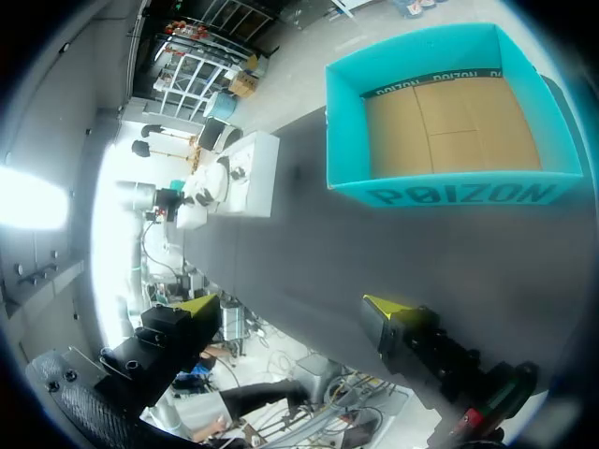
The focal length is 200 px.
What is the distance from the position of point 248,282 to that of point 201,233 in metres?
0.709

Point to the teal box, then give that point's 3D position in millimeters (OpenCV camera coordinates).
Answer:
(449, 192), at (217, -46, 208)

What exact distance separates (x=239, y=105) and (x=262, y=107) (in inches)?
41.75

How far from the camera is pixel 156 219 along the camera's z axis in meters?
1.637

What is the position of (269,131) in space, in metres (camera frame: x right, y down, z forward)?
(-0.297, -1.148, 2.205)

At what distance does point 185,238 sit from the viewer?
165.5cm

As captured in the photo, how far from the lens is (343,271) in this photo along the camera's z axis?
1.421 feet

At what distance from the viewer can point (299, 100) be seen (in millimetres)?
1839

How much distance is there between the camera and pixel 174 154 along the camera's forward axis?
3803mm

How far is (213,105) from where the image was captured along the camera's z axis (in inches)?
116.17

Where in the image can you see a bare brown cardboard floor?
(449, 123)

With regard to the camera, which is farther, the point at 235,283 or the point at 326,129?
the point at 235,283

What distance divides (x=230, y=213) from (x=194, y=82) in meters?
4.100

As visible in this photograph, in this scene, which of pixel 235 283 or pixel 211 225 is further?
pixel 211 225

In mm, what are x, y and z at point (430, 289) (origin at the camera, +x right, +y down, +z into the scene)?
(250, 117, 285)

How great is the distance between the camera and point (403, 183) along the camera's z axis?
22.0cm

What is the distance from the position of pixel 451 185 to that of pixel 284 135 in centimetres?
59.1

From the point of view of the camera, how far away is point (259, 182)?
24.85 inches

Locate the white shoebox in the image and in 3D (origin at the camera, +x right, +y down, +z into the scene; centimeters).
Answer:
(251,179), at (-13.4, -14.8, 60.9)
